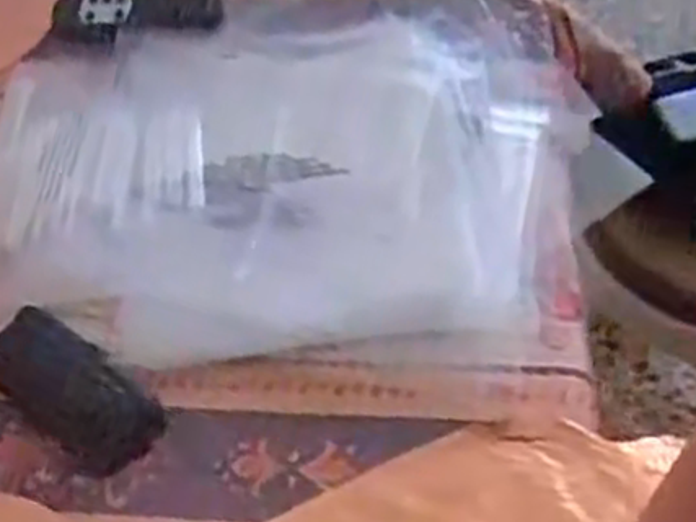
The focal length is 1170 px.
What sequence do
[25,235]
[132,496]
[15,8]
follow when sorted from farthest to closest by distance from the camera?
[15,8] → [25,235] → [132,496]

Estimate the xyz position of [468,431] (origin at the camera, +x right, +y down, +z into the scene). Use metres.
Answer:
(0.061, 0.087, 0.598)

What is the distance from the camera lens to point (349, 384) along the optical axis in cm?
61.4

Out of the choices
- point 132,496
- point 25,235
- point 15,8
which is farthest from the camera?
point 15,8

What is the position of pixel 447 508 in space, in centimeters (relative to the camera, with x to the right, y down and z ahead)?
(4.8, 12.1, 57.4)

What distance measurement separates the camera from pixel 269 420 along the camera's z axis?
1.993ft

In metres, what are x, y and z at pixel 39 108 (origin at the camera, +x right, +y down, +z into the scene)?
(-0.192, -0.095, 0.719)

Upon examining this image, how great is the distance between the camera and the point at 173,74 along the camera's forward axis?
2.386 ft

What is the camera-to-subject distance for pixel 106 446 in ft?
1.966

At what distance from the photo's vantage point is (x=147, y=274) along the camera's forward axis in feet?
2.120

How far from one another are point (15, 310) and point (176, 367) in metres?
0.102

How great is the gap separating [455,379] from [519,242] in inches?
3.60

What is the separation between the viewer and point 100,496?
0.589 m

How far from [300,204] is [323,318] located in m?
0.076

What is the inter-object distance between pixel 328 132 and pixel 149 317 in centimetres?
15.7

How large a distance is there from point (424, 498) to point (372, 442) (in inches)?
1.66

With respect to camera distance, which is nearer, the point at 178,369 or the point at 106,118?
the point at 178,369

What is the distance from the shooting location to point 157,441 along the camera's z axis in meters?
0.601

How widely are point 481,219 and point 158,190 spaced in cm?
19.0

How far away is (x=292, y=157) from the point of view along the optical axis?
68.9cm

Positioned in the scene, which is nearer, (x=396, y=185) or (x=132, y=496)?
(x=132, y=496)

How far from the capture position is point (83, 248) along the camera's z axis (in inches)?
25.95

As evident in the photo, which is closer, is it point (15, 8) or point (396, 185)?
point (396, 185)
